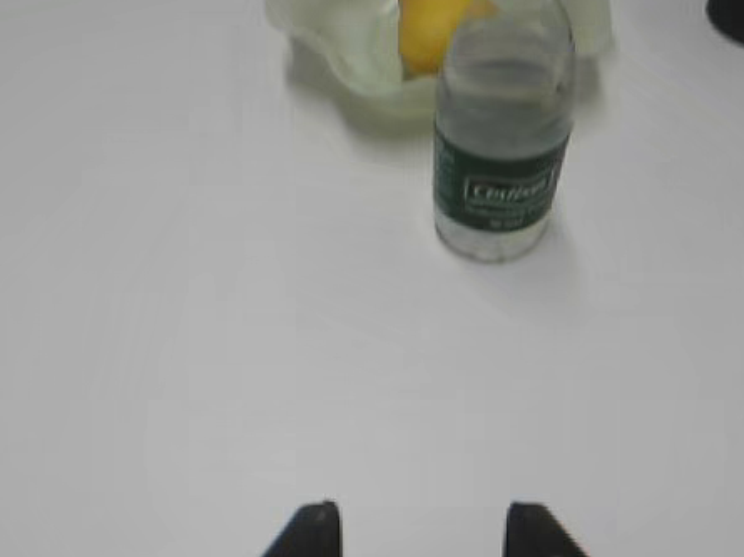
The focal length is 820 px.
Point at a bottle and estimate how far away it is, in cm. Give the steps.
Position in the image: (505, 87)
Endpoints: (437, 113), (571, 118)
Apparent span = sqrt((571 - 437)^2 + (118 - 113)^2) = 134 px
True span: about 5.9 cm
Distance from the camera = focal length * true span / apparent span = 820 * 5.9 / 134 = 36.1 cm
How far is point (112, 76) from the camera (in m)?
0.51
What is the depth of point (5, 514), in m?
0.35
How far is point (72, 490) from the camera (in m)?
0.36
